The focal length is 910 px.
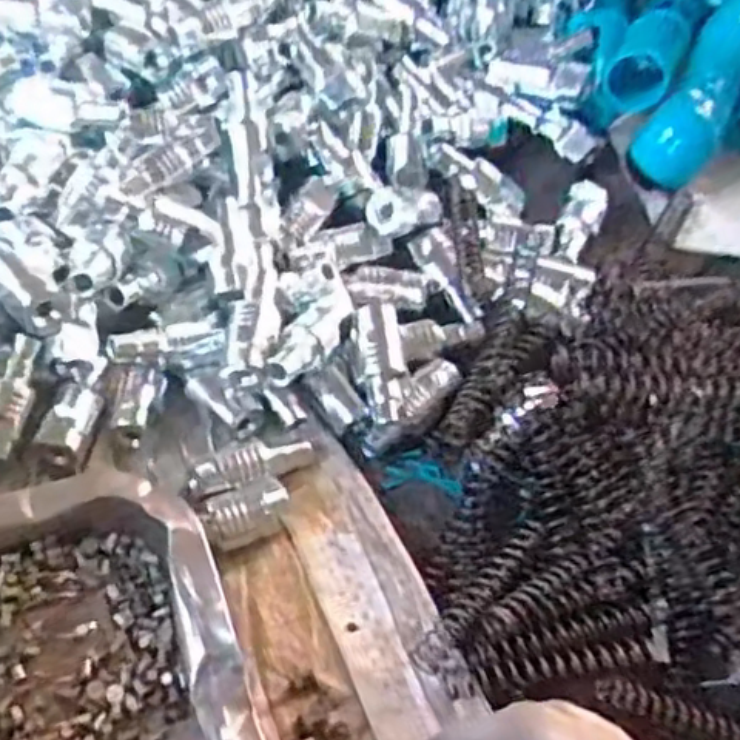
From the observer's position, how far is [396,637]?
34.6cm

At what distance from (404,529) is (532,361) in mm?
91

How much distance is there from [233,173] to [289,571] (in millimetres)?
193

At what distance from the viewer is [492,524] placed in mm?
372

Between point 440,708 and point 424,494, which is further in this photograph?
point 424,494

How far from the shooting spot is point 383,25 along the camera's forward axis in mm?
519

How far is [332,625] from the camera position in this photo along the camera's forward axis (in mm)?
348

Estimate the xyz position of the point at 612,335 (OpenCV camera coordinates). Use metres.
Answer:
(0.098, -0.013, 0.413)

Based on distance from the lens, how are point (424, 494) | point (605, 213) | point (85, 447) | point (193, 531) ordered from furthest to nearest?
point (605, 213) → point (424, 494) → point (85, 447) → point (193, 531)

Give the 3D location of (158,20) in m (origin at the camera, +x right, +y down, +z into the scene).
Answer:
(-0.109, -0.175, 0.461)

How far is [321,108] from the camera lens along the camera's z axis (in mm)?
463

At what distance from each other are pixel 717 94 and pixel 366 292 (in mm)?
244

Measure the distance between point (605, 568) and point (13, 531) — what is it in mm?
223

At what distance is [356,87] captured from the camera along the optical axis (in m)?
0.467

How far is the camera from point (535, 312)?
431 millimetres

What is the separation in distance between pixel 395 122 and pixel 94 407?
0.221 meters

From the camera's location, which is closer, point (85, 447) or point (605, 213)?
point (85, 447)

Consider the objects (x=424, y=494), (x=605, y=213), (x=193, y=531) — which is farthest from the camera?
(x=605, y=213)

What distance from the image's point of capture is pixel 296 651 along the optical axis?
33.8cm

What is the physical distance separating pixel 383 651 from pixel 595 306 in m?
0.184

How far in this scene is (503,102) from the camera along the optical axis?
0.520 m

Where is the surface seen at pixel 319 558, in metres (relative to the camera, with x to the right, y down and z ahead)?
(-0.021, 0.076, 0.363)

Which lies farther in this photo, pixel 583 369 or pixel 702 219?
pixel 702 219
